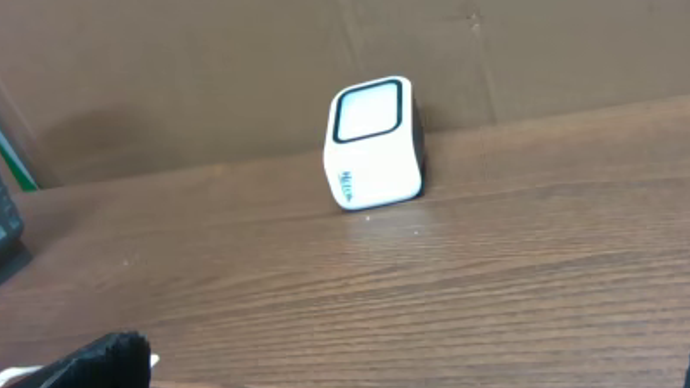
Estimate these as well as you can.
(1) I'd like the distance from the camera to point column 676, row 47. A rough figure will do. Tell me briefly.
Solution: Looks like 506 millimetres.
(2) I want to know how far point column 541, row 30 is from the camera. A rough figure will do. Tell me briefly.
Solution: It's roughly 552 millimetres from the lens.
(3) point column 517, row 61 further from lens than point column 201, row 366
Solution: yes
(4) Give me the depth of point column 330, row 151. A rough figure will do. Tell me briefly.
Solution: Approximately 541 millimetres.
